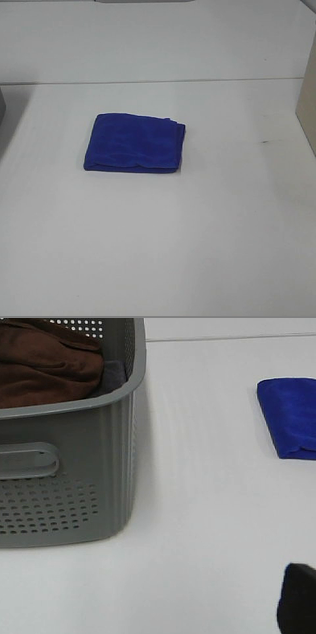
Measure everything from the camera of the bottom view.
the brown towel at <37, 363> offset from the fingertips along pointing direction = 41.9 centimeters
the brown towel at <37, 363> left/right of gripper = left
